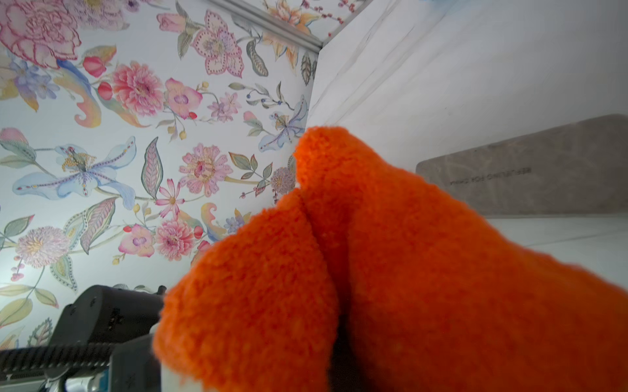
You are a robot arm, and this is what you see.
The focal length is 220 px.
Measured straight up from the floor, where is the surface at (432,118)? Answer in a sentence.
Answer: It's 0.0 cm up.
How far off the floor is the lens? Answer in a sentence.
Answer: The camera is at 27.6 cm.
